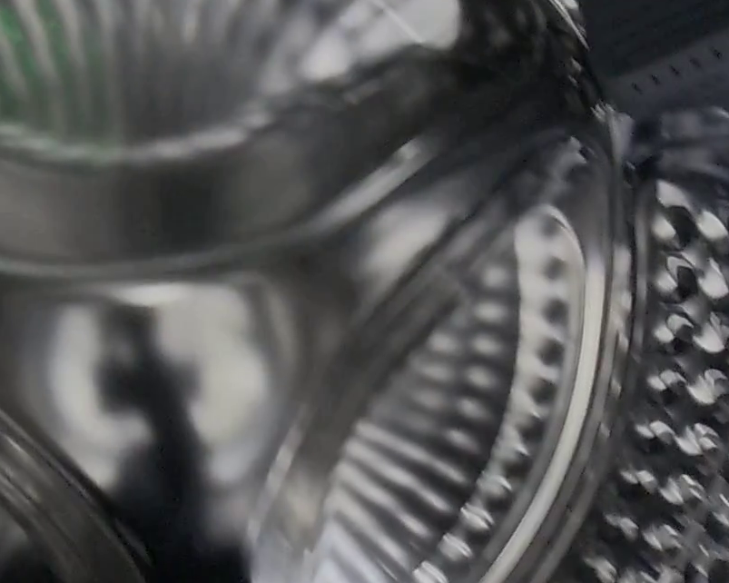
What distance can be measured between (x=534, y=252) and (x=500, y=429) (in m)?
0.102

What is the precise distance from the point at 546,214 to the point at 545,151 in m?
0.032

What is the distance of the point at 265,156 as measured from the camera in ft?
0.507

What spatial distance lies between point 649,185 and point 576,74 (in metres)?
0.071

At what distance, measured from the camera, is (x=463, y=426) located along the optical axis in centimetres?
25.0

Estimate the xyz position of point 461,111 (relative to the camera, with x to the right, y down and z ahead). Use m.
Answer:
(0.042, -0.077, 0.204)

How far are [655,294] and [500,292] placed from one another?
0.329 ft

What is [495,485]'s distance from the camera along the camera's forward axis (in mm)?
272

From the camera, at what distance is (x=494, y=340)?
25.1 centimetres

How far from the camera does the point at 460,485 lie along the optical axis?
0.841 feet

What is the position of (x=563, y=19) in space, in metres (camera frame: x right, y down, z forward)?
(0.103, -0.139, 0.227)

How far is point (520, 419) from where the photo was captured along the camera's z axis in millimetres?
276

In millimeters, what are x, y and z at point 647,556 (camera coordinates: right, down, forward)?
(159, 130, 213)

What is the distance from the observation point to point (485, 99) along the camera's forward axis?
0.701 feet

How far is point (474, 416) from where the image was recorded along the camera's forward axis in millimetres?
254

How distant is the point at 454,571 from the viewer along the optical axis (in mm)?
255

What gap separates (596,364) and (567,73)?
16.2cm
